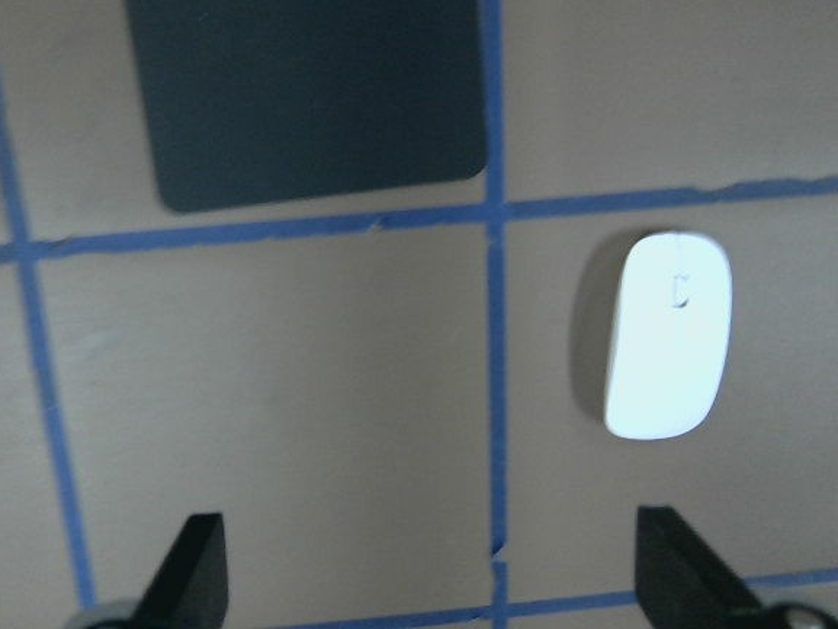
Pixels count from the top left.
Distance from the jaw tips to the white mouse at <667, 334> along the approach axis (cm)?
19.9cm.
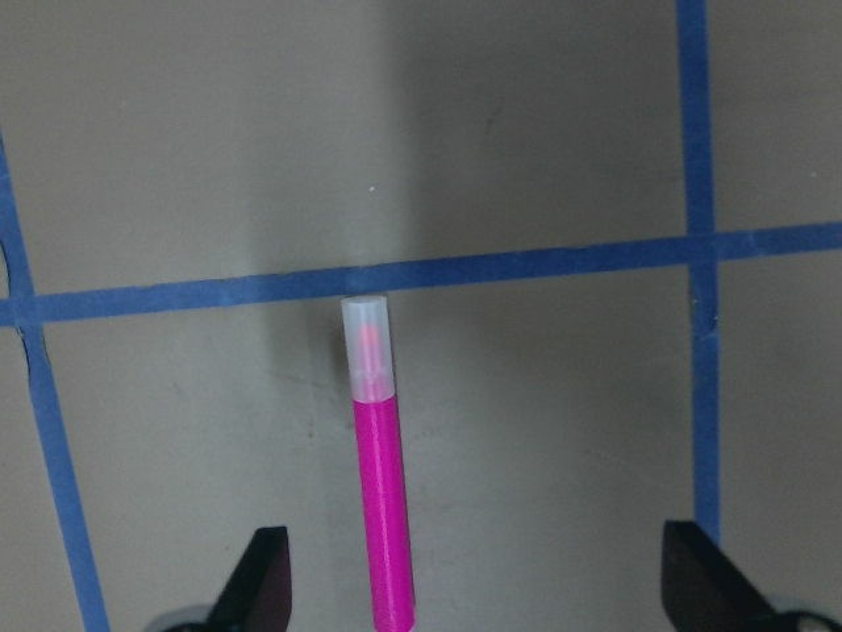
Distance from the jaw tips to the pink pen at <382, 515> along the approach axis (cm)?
6.5cm.
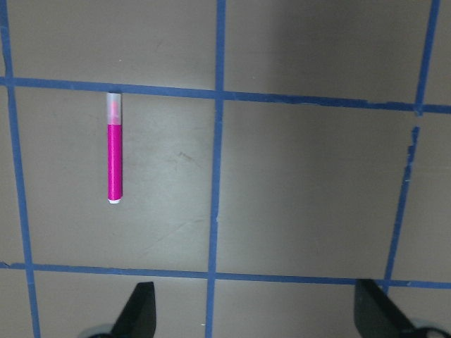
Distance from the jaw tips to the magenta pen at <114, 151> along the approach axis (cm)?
24.2cm.
